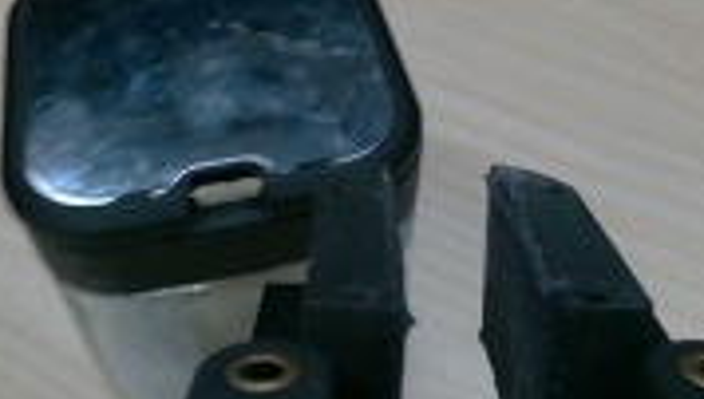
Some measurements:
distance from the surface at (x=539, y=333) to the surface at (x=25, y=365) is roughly 17.7cm
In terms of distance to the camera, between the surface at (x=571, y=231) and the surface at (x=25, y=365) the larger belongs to the surface at (x=25, y=365).
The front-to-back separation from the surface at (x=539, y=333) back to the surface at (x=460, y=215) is 17.4cm.
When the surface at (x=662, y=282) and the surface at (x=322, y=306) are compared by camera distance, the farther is the surface at (x=662, y=282).
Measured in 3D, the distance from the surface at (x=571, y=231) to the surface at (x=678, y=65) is 23.0cm.
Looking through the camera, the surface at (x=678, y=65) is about 29.0cm away.
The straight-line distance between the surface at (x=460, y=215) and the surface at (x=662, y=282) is 5.8cm.
